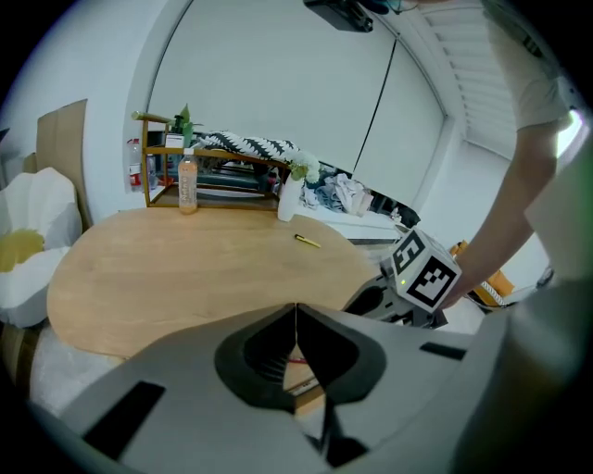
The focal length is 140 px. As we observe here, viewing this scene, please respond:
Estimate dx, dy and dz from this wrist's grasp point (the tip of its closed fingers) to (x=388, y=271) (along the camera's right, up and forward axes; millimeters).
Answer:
(133, 1, 79)

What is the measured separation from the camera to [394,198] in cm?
181.0

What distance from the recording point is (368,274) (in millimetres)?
431

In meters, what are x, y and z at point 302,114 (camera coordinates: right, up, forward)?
(0.047, 0.895, 0.830)

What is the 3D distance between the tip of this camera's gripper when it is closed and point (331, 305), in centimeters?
22.0

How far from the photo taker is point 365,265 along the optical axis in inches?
18.82

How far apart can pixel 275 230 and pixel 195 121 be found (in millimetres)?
897

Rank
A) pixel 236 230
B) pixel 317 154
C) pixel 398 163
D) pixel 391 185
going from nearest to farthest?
1. pixel 236 230
2. pixel 317 154
3. pixel 398 163
4. pixel 391 185

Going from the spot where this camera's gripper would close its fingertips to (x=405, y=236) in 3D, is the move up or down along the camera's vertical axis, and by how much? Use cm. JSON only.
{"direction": "up", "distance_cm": 5.4}

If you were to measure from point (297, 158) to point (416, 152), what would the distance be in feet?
7.236

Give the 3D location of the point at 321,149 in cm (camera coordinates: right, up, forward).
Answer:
(21.4, 72.7, 104.5)

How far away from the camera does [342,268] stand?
1.392 feet

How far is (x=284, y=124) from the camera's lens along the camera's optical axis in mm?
838

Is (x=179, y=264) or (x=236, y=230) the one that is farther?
(x=236, y=230)

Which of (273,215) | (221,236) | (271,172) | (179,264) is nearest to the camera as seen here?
(179,264)

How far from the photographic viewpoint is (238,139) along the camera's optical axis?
1.363 feet

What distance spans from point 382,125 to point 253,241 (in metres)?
1.671

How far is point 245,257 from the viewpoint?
347 millimetres

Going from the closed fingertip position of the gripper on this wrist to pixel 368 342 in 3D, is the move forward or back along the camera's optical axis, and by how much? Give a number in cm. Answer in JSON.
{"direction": "back", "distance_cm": 6.0}

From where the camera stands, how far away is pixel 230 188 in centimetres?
77.8

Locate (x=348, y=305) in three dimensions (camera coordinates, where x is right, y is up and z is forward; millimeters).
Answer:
(95, -124, 229)

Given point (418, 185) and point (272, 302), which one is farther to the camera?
point (418, 185)

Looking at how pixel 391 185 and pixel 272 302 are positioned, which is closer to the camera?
pixel 272 302

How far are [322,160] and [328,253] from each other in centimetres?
95.6

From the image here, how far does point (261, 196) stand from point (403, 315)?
88.6 cm

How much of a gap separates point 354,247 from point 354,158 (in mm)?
1072

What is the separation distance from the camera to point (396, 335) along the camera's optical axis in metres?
0.050
